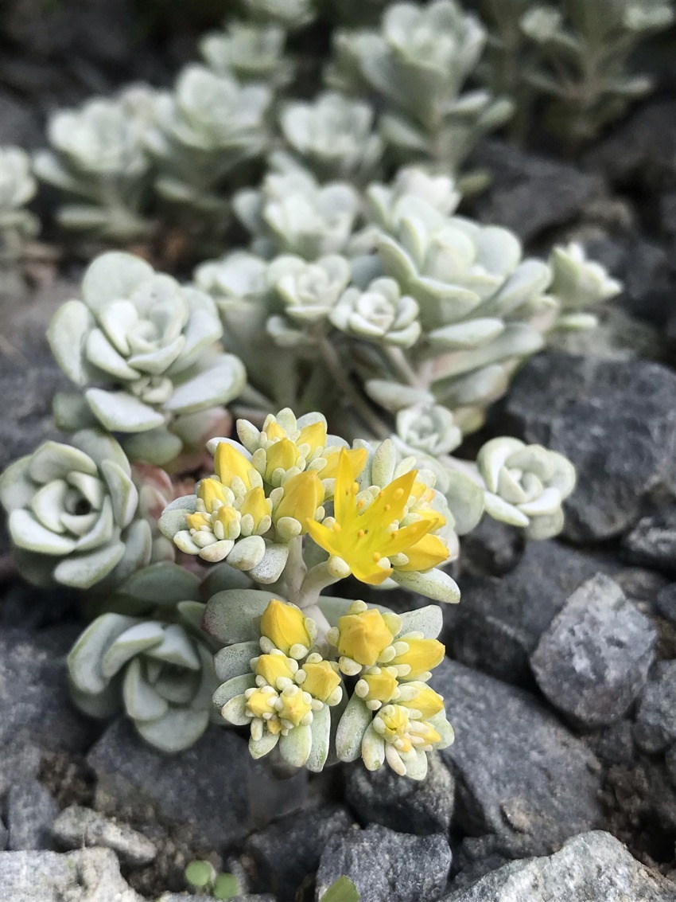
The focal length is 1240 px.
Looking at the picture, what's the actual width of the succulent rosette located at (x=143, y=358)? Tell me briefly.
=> I'd estimate 0.034 m.
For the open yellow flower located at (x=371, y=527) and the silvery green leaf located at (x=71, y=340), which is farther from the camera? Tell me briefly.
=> The silvery green leaf.
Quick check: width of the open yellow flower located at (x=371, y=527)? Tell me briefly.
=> I'd put it at 0.016 m.
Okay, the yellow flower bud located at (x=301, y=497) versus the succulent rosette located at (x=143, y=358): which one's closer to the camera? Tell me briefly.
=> The yellow flower bud, it seems.
